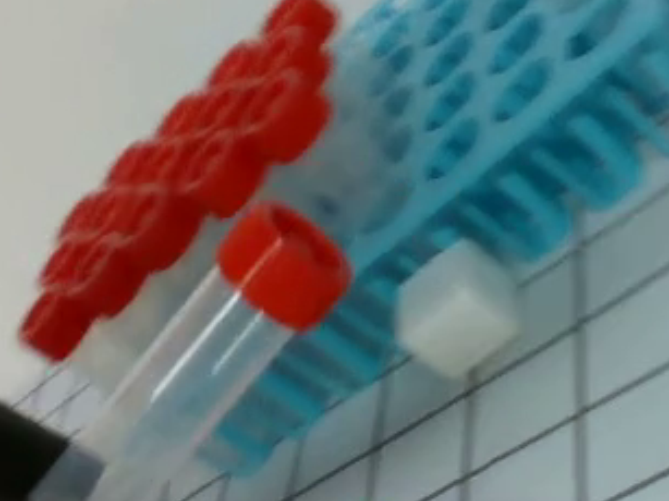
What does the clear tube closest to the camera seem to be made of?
It seems to be made of clear plastic.
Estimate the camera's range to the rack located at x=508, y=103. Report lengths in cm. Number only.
44.1
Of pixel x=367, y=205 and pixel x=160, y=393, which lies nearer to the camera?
pixel x=160, y=393
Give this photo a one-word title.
Tubes
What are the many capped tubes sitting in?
A blue rack
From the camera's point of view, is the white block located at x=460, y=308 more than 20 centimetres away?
Yes
